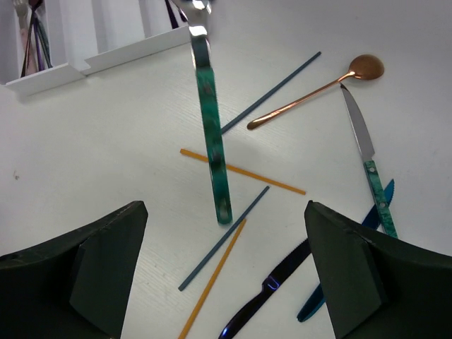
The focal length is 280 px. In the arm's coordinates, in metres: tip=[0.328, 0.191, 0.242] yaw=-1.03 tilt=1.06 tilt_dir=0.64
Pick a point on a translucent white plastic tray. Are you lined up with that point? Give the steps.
Translucent white plastic tray: at (121, 56)
Where the gripper would land if it went straight down: (255, 217)
Offset right in the image ≈ -0.205 m
Offset up in the image ≈ 0.250 m
Image right, in the arm's axes = (cos(yaw), sin(yaw)) = (cos(-1.03), sin(-1.03)) = (0.515, -0.857)
Image up, in the arm's axes = (-sin(yaw), cos(yaw)) = (0.857, 0.515)
Move = offset right × image right + offset up × image up = -0.205 × (0.515, -0.857) + 0.250 × (0.857, 0.515) = (0.109, 0.304) m
New position = tip + move = (0.328, 0.191) + (0.109, 0.304) = (0.437, 0.495) m
Length of the move = √(0.109² + 0.304²) = 0.323 m
Lined up (within 0.02 m)? 0.323 ≥ 0.02, so no
